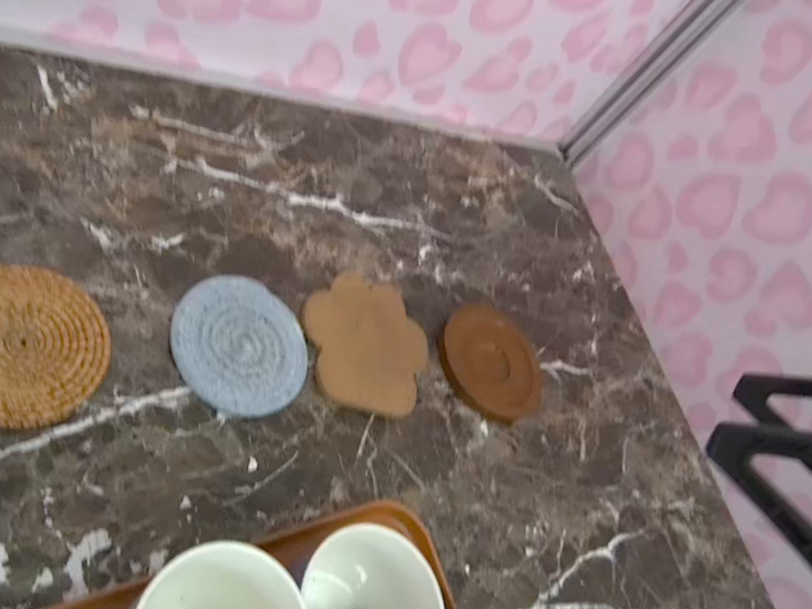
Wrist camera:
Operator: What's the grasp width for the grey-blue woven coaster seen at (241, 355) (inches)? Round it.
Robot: That'd be about 4 inches.
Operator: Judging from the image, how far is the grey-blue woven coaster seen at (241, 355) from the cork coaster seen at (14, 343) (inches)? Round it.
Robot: About 6 inches, straight-line.
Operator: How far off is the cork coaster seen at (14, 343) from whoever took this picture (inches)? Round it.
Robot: Roughly 15 inches from the viewpoint.
